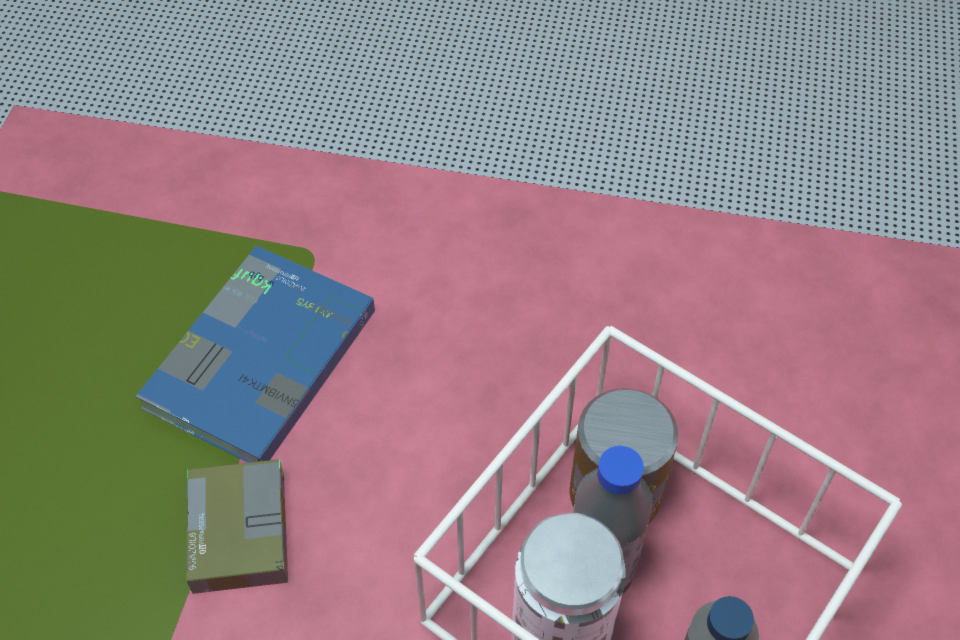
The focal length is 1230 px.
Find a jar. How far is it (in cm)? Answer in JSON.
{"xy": [569, 579], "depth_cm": 79.6}
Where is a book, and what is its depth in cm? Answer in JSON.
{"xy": [257, 356], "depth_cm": 104.6}
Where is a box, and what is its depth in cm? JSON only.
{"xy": [236, 526], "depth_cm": 95.1}
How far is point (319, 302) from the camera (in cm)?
107.7
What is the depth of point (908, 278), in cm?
111.9
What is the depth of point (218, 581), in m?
0.93
